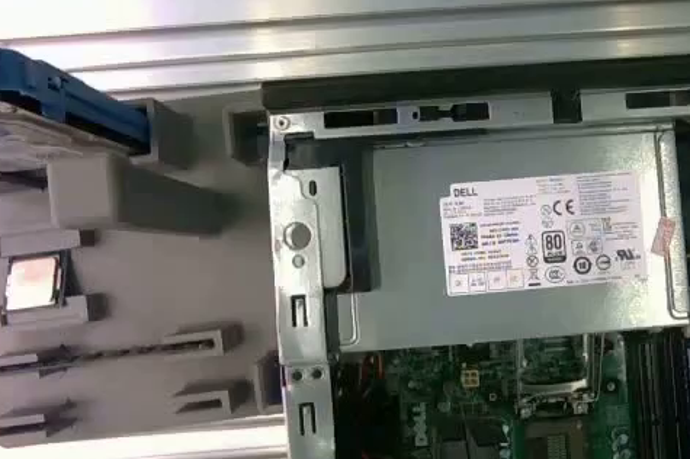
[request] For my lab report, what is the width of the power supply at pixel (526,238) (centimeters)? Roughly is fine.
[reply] Approx. 8 centimeters
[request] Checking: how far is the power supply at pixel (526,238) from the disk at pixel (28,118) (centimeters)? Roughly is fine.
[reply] Approx. 22 centimeters
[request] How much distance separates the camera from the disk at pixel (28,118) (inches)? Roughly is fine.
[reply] Approx. 10 inches
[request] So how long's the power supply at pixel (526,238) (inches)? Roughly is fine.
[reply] Approx. 5 inches
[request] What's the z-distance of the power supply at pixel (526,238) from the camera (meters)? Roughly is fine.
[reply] Approx. 0.22 meters
